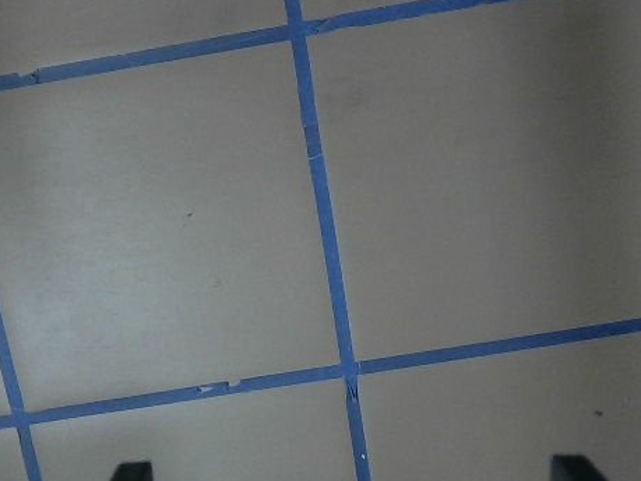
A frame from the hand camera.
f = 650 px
Q: How far is the spot at pixel column 372, row 115 from me, looking through this camera in centimetres?
A: The scene depth at the spot at pixel column 372, row 115 is 44.3 cm.
Q: Depth to the spot at pixel column 59, row 459, please. Measure in centimetres.
A: The distance between the lens and the spot at pixel column 59, row 459 is 48.2 cm.
Q: Tell me if the spot at pixel column 62, row 344 is beyond 20 cm from the camera. (Y/N)
A: Y
